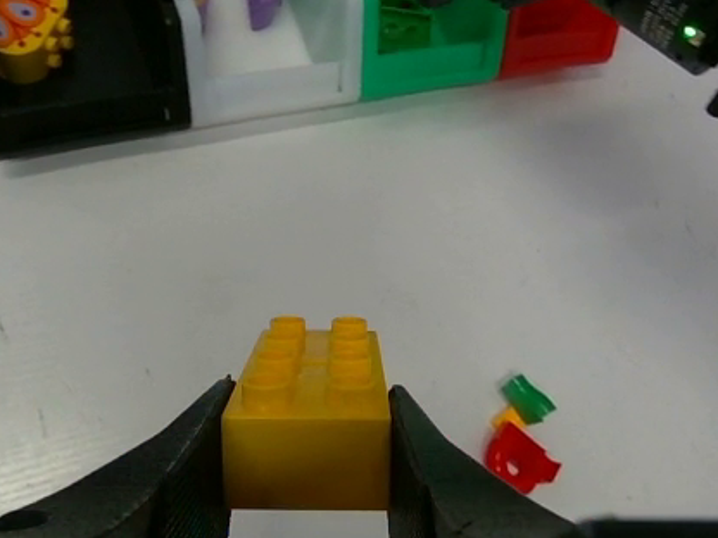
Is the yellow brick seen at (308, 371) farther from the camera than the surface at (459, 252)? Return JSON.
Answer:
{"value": false}
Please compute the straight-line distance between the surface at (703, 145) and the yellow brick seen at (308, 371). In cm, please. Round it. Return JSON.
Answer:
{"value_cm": 60}
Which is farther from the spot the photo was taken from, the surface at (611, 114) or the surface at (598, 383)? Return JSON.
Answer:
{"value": "surface at (611, 114)"}
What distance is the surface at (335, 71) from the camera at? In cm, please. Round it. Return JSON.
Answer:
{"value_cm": 47}
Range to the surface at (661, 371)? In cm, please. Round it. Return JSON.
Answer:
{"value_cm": 53}
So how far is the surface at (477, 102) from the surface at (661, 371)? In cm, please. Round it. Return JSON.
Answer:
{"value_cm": 26}
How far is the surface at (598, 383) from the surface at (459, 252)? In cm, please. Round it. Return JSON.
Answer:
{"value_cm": 14}
